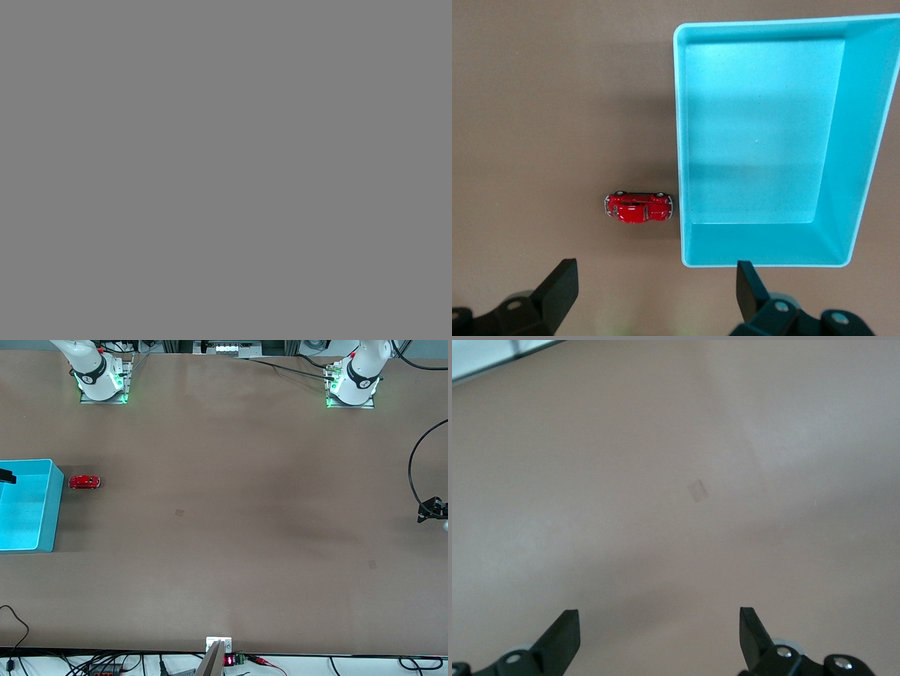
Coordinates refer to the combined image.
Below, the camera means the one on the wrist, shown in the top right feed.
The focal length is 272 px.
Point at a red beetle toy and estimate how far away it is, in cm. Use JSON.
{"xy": [638, 206], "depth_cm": 43.8}
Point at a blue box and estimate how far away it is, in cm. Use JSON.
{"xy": [681, 140], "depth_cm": 33.9}
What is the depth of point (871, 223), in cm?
46.6
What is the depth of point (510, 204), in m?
0.486
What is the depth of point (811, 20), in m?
0.267
